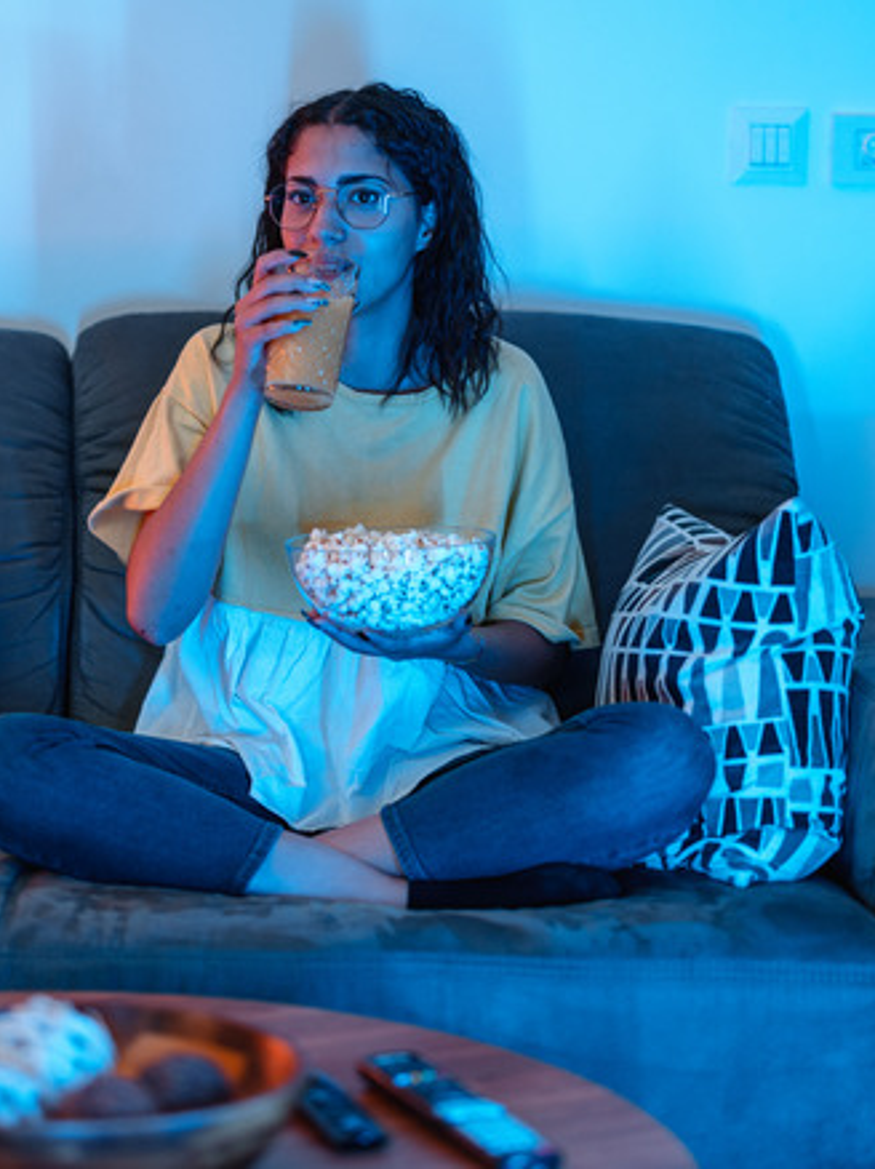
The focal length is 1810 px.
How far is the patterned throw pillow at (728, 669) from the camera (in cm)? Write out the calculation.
Edge pixels: (791, 498), (757, 885)
Real size ≈ 36.6 cm
Size in pixels = √((791 − 757)² + (885 − 498)²) = 388 px
Depth = focal length × real size ÷ size in pixels = 1810 × 36.6 ÷ 388 = 170.7 cm
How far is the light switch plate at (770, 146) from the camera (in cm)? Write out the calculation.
Edge pixels: (770, 105), (770, 186)
Real size ≈ 10.5 cm
Size in pixels = 186 − 105 = 81 px
Depth = focal length × real size ÷ size in pixels = 1810 × 10.5 ÷ 81 = 234.6 cm
